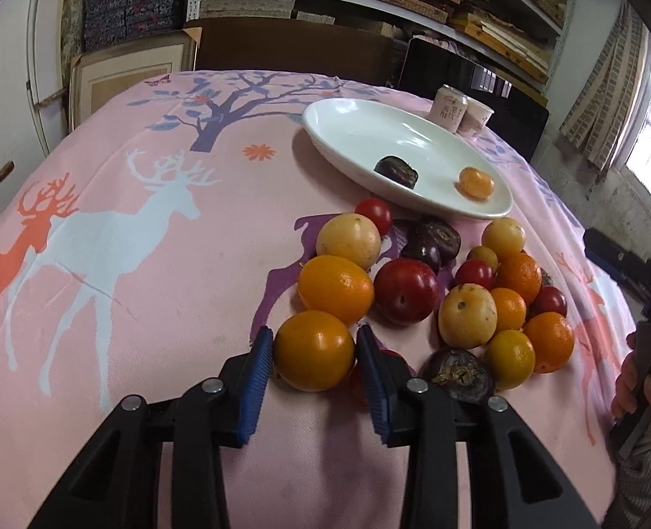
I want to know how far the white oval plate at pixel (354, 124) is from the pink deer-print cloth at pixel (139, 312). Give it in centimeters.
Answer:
roughly 32.5cm
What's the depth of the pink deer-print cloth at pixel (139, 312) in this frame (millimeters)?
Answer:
Somewhere near 126mm.
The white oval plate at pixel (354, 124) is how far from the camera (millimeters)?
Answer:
Roughly 328mm from the viewpoint.
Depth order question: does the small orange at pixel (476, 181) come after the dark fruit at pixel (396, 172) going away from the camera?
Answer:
Yep.
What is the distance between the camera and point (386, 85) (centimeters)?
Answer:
Depth: 104.0cm.
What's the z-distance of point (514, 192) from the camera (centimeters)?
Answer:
It's about 34.9cm away.
